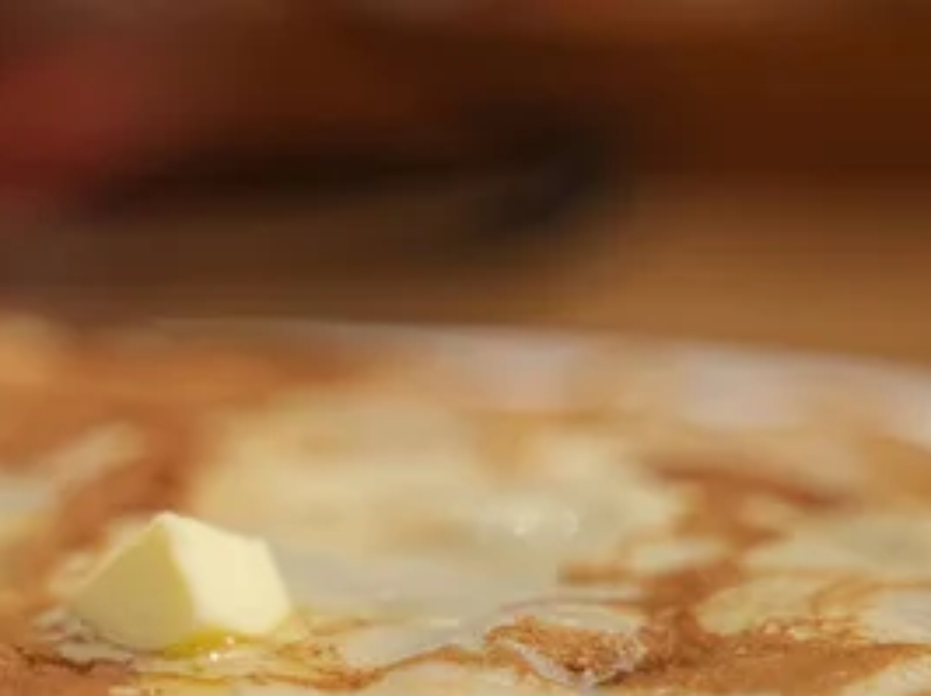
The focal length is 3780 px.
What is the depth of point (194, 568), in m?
0.42
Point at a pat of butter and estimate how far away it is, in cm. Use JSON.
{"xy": [183, 589], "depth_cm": 41.7}
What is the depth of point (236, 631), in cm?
42.1
